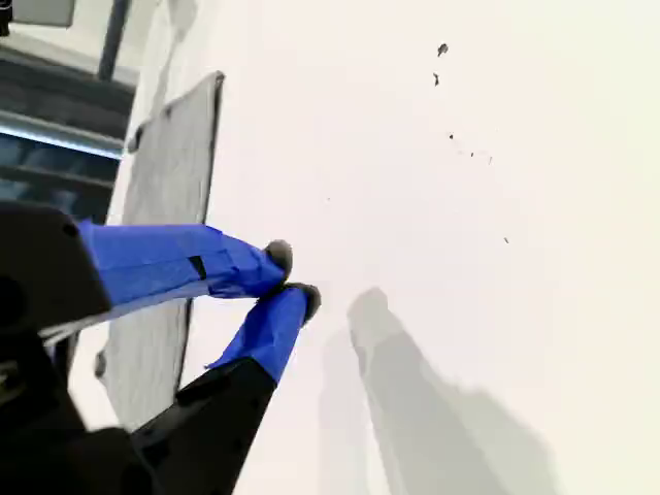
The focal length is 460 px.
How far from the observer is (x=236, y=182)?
26.1 centimetres

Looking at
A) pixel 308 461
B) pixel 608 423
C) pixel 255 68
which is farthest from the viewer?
pixel 255 68

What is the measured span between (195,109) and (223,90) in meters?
0.051

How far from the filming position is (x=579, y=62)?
0.340ft

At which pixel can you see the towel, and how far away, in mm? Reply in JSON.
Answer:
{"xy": [166, 174], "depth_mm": 387}

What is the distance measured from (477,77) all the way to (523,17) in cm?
1.7

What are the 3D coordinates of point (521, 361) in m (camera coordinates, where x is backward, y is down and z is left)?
(-0.104, 0.026, -0.042)

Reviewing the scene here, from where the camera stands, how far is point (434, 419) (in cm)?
12.2

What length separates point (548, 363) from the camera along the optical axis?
9.9cm

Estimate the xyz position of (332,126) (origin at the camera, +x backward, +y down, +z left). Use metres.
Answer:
(-0.187, -0.048, 0.001)

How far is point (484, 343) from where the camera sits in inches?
4.45

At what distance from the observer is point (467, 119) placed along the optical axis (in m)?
0.128

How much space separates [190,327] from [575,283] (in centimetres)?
23.8

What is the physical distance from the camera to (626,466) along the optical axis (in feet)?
0.277

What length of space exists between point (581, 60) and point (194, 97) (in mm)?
307

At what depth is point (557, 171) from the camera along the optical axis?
10.4 centimetres

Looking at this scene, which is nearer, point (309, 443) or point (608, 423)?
point (608, 423)

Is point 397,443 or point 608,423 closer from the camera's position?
point 608,423
